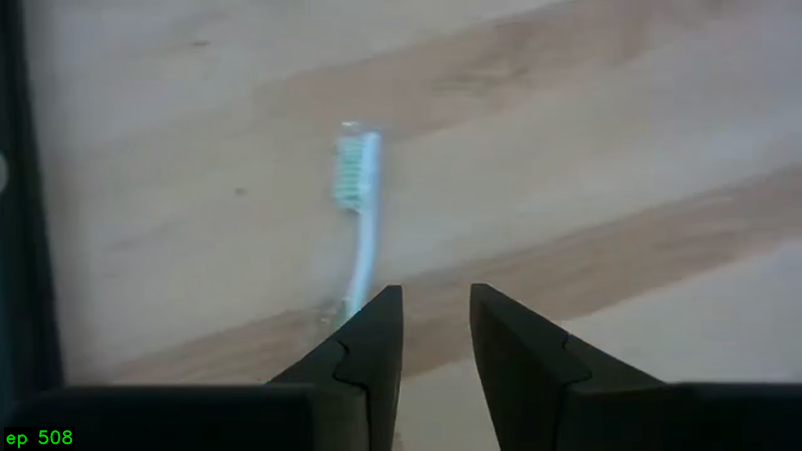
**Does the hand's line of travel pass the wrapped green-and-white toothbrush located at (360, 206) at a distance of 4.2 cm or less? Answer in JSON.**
{"estimate": true}

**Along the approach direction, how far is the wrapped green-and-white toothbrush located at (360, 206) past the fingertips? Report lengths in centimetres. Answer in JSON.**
{"estimate_cm": 5.6}

